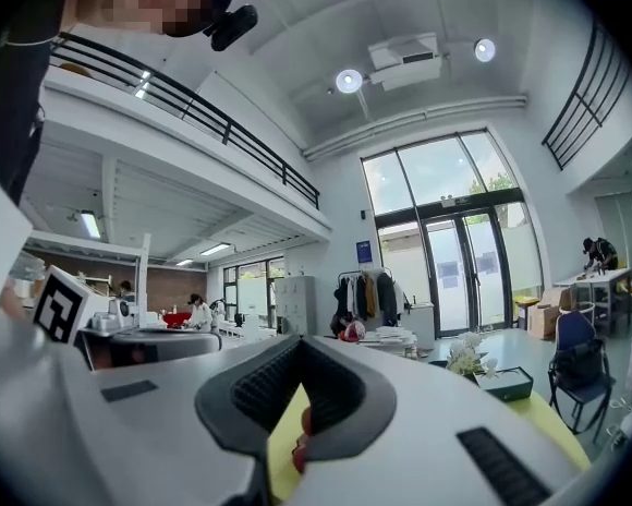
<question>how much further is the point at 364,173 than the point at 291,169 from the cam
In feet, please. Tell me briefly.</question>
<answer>Estimated 2.1 feet.</answer>
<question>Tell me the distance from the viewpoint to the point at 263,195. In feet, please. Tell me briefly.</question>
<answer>6.7 feet from the camera.</answer>
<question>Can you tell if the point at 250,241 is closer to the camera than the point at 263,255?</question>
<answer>yes</answer>
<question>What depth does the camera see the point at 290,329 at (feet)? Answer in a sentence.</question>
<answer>It's roughly 11.2 feet from the lens.</answer>
